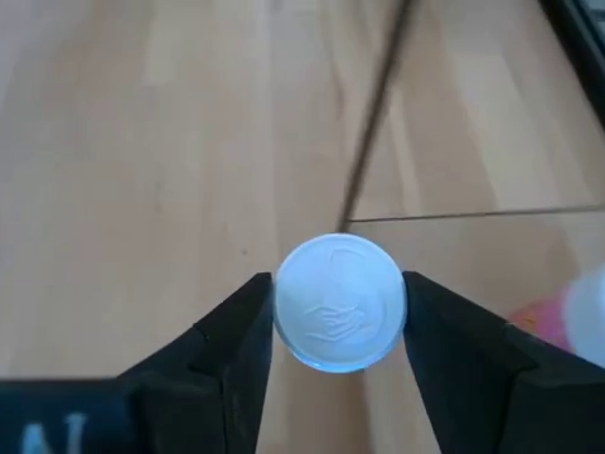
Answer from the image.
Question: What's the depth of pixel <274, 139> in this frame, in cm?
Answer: about 28.0 cm

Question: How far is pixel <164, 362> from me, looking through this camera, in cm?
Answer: about 6.2 cm

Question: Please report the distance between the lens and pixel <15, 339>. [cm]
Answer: about 21.4 cm

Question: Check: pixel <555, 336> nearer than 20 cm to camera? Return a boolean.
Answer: true

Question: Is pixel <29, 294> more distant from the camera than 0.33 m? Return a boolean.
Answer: false

